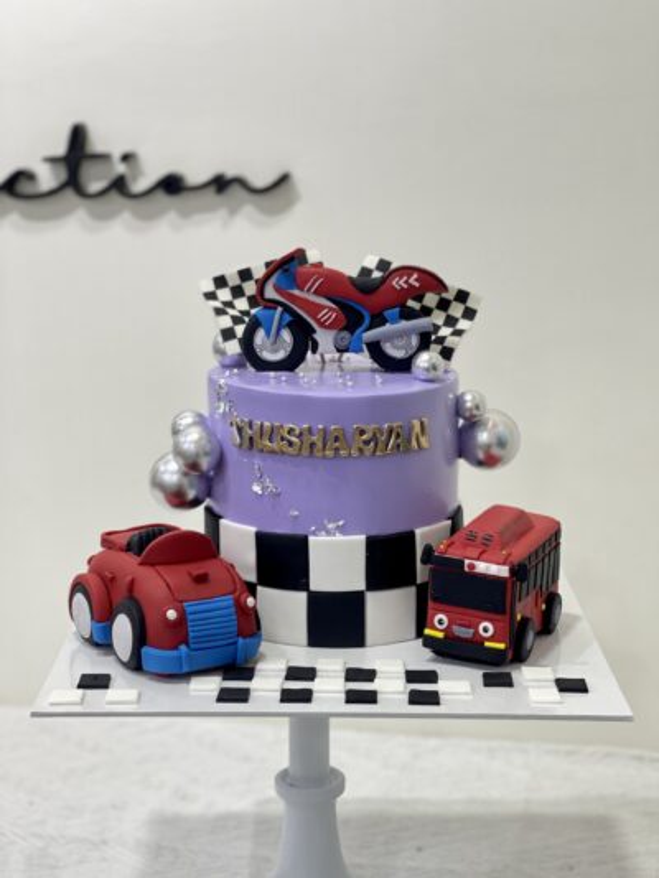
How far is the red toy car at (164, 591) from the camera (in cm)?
92.8
